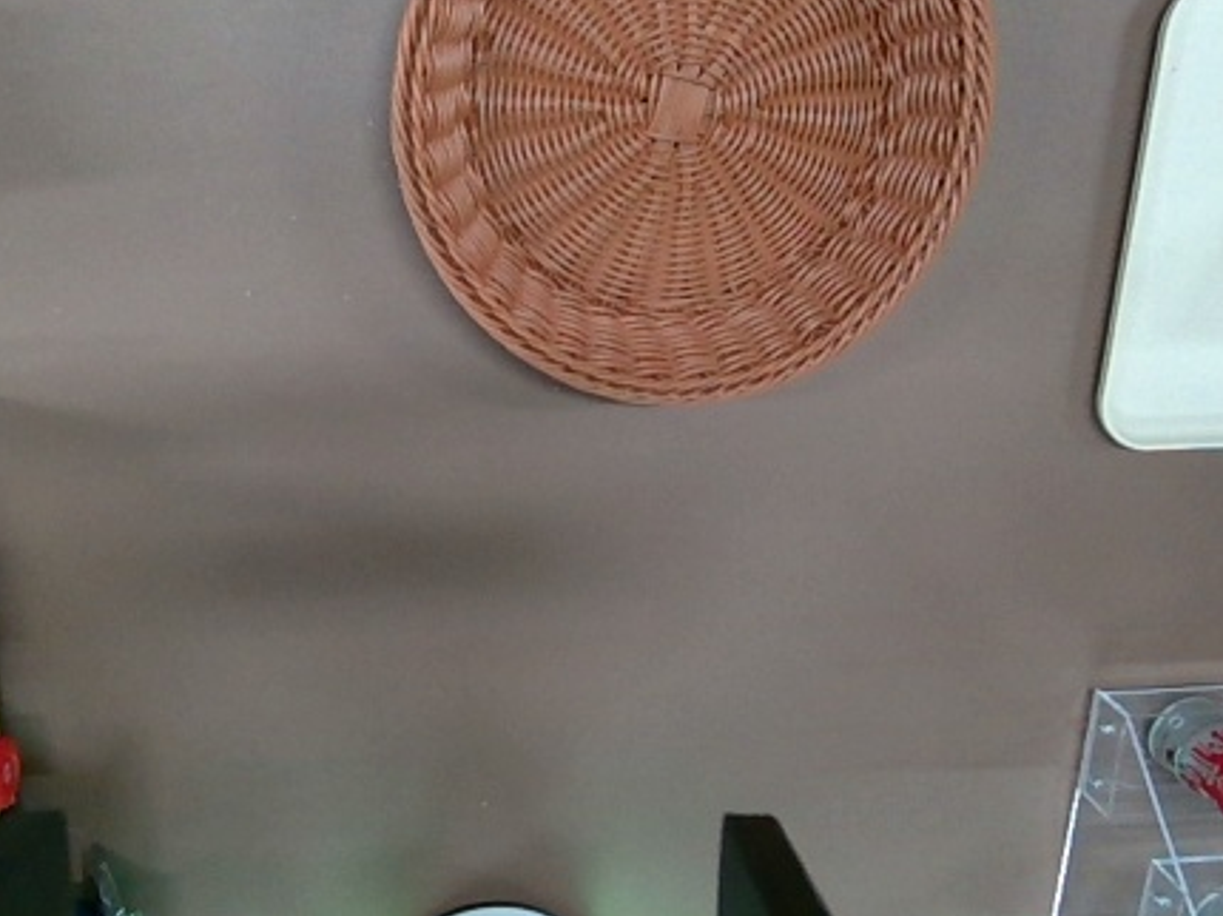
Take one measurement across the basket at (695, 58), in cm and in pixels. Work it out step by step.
True span ≈ 29.1 cm
Edge pixels: (396, 91), (991, 91)
Span in pixels = 991 − 396 = 595 px
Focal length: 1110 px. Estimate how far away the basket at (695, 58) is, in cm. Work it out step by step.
Distance = focal length × true span ÷ span in pixels = 1110 × 29.1 ÷ 595 = 54.3 cm
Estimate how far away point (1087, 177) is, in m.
0.61
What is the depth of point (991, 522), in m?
0.68
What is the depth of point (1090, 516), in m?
0.68
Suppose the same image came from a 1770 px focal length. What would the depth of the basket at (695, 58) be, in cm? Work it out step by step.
Distance = focal length × true span ÷ span in pixels = 1770 × 29.1 ÷ 595 = 86.6 cm
